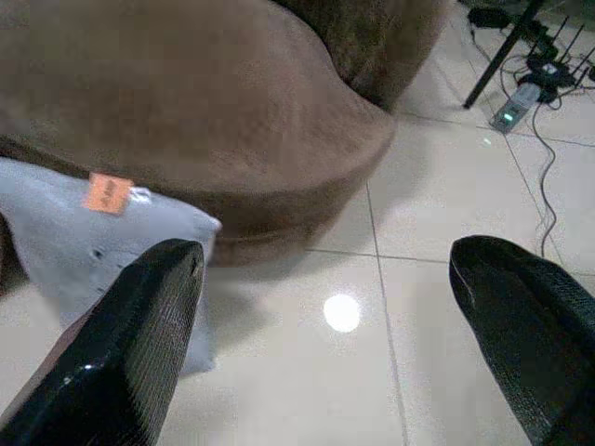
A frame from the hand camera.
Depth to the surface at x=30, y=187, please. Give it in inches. 17.6 inches
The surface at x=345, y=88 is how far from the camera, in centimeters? 68.9 centimeters
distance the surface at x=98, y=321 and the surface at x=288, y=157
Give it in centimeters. 51.7 centimeters
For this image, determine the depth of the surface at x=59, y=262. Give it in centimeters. 45.9 centimeters
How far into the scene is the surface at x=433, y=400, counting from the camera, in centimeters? 81.5 centimeters
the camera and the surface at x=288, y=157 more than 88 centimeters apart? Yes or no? no
